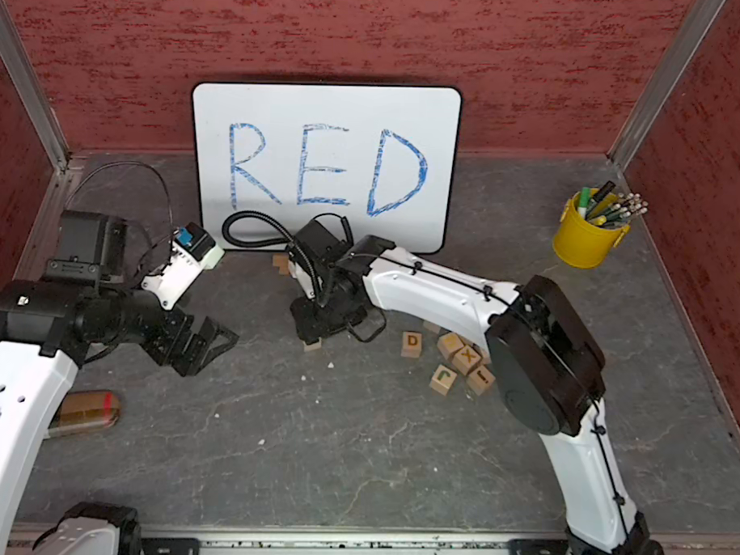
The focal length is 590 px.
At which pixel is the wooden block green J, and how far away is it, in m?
(443, 376), 0.900 m
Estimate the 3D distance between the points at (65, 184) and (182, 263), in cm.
69.4
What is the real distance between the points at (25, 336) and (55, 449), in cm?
47.9
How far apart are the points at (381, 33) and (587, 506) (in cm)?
77.2
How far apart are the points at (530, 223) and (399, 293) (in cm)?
57.5
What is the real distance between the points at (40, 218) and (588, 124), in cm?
113.5
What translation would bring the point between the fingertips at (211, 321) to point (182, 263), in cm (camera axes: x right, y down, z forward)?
-1.6, -8.0, -8.7
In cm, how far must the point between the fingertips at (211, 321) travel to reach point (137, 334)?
13.2
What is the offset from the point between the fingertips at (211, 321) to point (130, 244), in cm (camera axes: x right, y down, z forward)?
-6.3, -10.2, -11.8
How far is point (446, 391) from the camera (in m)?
0.90
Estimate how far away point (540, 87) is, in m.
1.14
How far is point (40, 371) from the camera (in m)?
0.46
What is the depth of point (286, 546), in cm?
78.5
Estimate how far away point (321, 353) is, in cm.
95.3
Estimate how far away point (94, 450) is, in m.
0.85
